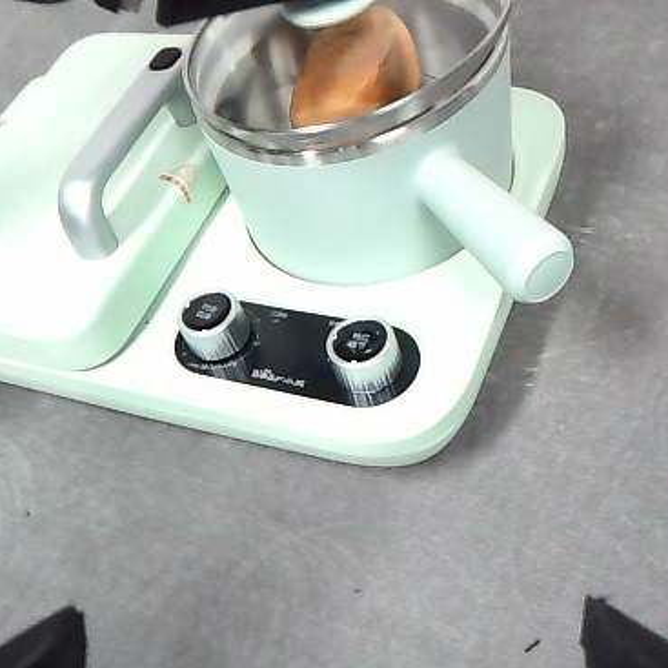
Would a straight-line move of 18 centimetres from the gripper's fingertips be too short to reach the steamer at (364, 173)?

yes

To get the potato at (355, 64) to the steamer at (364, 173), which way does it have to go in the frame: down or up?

down

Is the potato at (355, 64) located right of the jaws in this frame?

yes

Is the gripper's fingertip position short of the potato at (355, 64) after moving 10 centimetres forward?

yes

